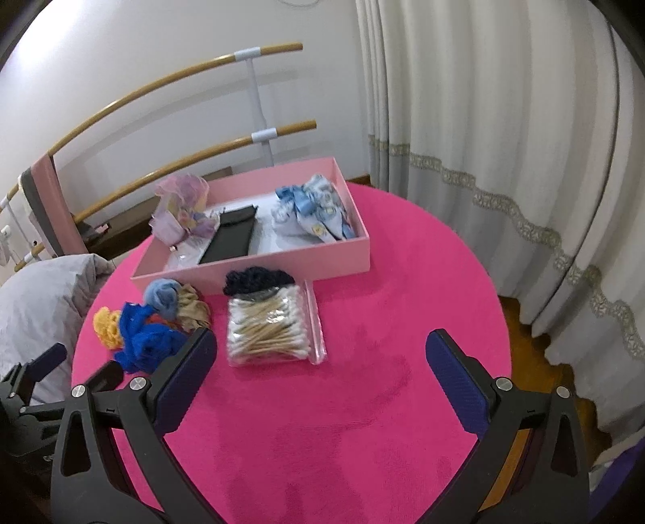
**Question:** Depth of point x=405, y=423 minus depth of point x=454, y=396?
**Answer:** Around 7.5 cm.

**Question:** which one closer to camera, point x=398, y=133 or point x=357, y=422?
**Answer:** Point x=357, y=422.

**Question:** which one is more distant point x=455, y=441 or point x=192, y=67
**Answer:** Point x=192, y=67.

**Question:** I want to know how far point x=348, y=96 is from the camera.
**Answer:** Around 144.0 cm.

**Question:** How much is the distance from point x=405, y=423 to point x=455, y=441?
**Answer:** Around 4.5 cm.

**Question:** dist point x=454, y=396 to point x=348, y=96?
**Answer:** Around 182.4 cm.

